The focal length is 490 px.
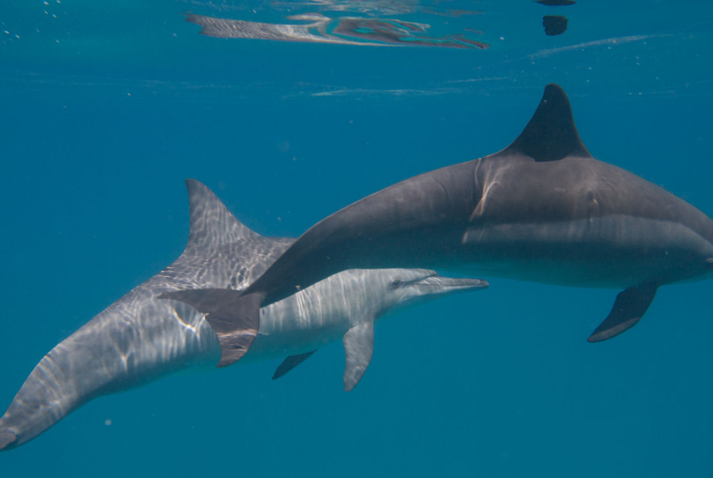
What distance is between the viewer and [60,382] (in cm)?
551

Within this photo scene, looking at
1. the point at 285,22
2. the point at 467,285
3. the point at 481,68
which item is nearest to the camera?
the point at 467,285

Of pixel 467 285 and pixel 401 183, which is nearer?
pixel 401 183

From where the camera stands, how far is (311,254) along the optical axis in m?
3.71

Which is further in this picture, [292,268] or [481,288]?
[481,288]

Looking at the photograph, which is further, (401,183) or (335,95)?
(335,95)

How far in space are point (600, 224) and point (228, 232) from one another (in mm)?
5358

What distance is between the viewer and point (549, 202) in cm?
386

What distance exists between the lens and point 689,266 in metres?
4.83

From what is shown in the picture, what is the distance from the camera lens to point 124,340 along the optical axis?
5.96 m

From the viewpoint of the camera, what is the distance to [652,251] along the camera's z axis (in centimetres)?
440

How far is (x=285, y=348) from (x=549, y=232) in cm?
446

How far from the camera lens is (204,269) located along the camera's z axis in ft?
22.5

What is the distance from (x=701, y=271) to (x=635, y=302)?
916 millimetres

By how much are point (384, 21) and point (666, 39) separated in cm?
839

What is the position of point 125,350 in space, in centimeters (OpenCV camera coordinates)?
(-277, 133, 592)

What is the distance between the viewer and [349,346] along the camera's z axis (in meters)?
7.50

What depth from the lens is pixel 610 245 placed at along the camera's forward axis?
4.13 metres

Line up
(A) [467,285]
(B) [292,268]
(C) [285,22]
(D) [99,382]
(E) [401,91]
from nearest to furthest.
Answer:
(B) [292,268]
(D) [99,382]
(A) [467,285]
(C) [285,22]
(E) [401,91]

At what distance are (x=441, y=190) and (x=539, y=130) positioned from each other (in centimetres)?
105

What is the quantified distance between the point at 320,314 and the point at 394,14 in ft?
26.7

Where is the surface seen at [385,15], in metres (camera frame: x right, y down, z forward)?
(0.72, -5.45, 12.11)

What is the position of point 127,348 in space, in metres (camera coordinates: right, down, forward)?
(-2.76, 1.32, 5.94)
